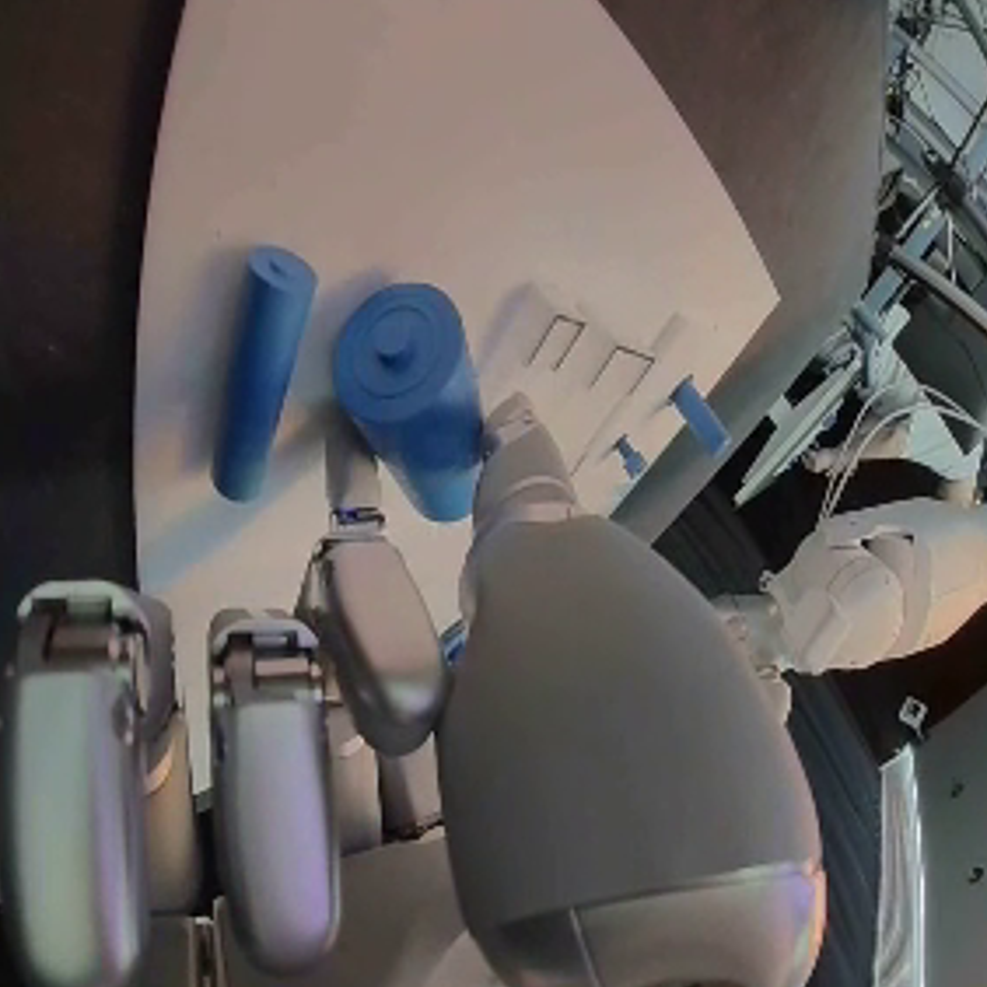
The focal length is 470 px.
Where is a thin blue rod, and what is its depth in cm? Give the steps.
Pixel: (260, 369)
Endpoints: (235, 502), (285, 251)
Size in the image = √((285 − 235)² + (502 − 251)²) = 256 px
Physical size ≈ 4.9 cm
Distance from the camera = focal length × physical size ÷ size in the image = 470 × 4.9 ÷ 256 = 9.0 cm
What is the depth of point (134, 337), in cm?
8.2
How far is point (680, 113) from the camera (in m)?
0.116
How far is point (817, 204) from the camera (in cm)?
22.1
